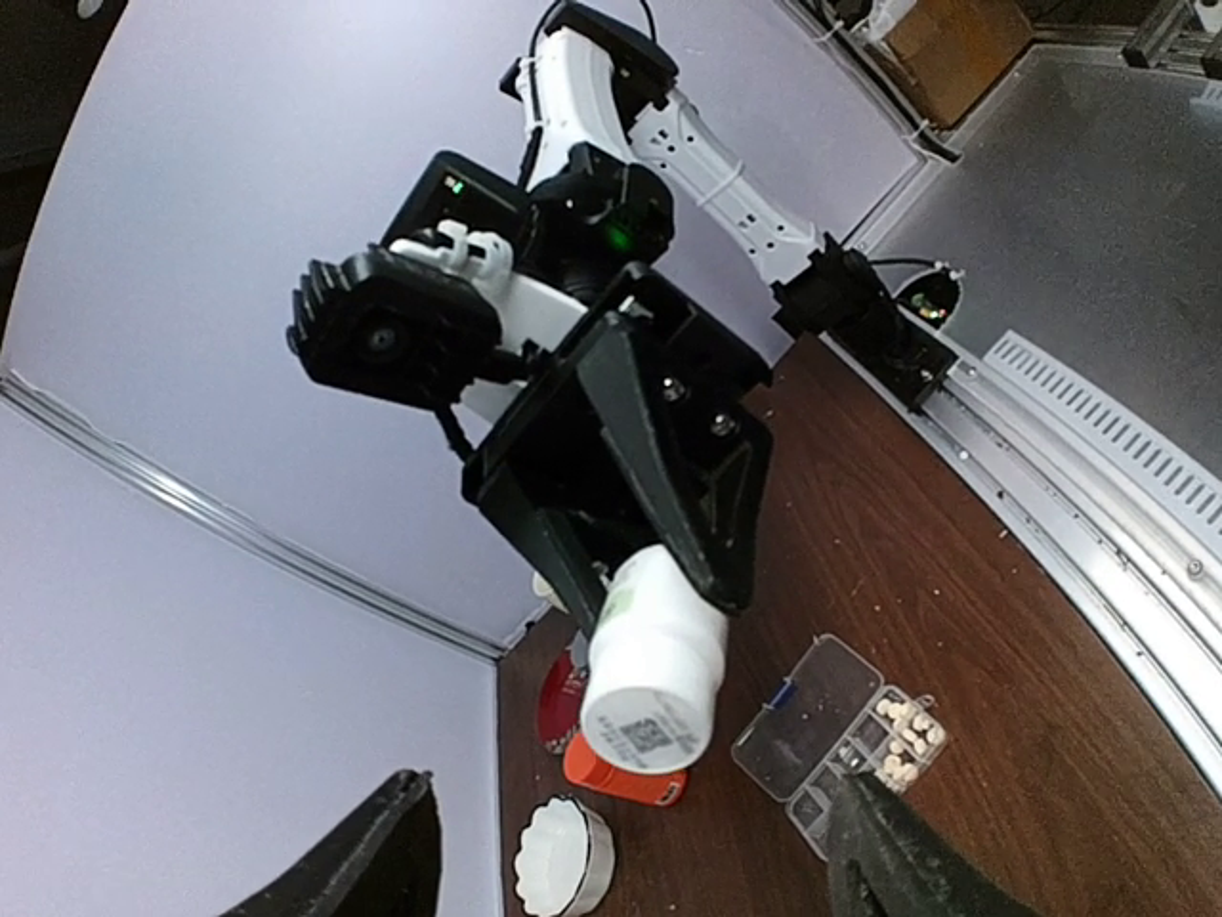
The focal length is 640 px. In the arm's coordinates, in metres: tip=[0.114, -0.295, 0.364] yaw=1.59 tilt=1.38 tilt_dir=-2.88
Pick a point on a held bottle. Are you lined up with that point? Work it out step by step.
Held bottle: at (655, 671)
Spot straight below the gripper: (1129, 868)
Offset right in the image ≈ 0.000 m
Offset up in the image ≈ 0.029 m
Image right, in the arm's axes = (cos(yaw), sin(yaw)) = (cos(1.59), sin(1.59)) = (-0.019, 1.000)
Image up, in the arm's axes = (-sin(yaw), cos(yaw)) = (-1.000, -0.019)
Move = offset right × image right + offset up × image up = 0.000 × (-0.019, 1.000) + 0.029 × (-1.000, -0.019) = (-0.029, -0.001) m
Target = tip + move = (0.114, -0.295) + (-0.029, -0.001) = (0.085, -0.296) m
Distance to move = √((-0.029)² + (-0.001)²) = 0.029 m
Lined up (within 0.02 m)? 0.029 ≥ 0.02, so no
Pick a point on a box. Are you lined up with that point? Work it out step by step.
Box: at (816, 723)
Spot straight below the gripper: (1129, 868)
Offset right in the image ≈ -0.184 m
Offset up in the image ≈ 0.183 m
Image right, in the arm's axes = (cos(yaw), sin(yaw)) = (cos(1.59), sin(1.59)) = (-0.019, 1.000)
Image up, in the arm's axes = (-sin(yaw), cos(yaw)) = (-1.000, -0.019)
Move = offset right × image right + offset up × image up = -0.184 × (-0.019, 1.000) + 0.183 × (-1.000, -0.019) = (-0.180, -0.187) m
Target = tip + move = (0.114, -0.295) + (-0.180, -0.187) = (-0.066, -0.482) m
Distance to move = √((-0.180)² + (-0.187)²) = 0.260 m
Lined up (within 0.02 m)? 0.260 ≥ 0.02, so no
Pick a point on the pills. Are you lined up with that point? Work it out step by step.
Pills: at (907, 732)
Spot straight below the gripper: (1129, 868)
Offset right in the image ≈ -0.114 m
Offset up in the image ≈ 0.146 m
Image right, in the arm's axes = (cos(yaw), sin(yaw)) = (cos(1.59), sin(1.59)) = (-0.019, 1.000)
Image up, in the arm's axes = (-sin(yaw), cos(yaw)) = (-1.000, -0.019)
Move = offset right × image right + offset up × image up = -0.114 × (-0.019, 1.000) + 0.146 × (-1.000, -0.019) = (-0.144, -0.117) m
Target = tip + move = (0.114, -0.295) + (-0.144, -0.117) = (-0.030, -0.412) m
Distance to move = √((-0.144)² + (-0.117)²) = 0.186 m
Lined up (within 0.02 m)? 0.186 ≥ 0.02, so no
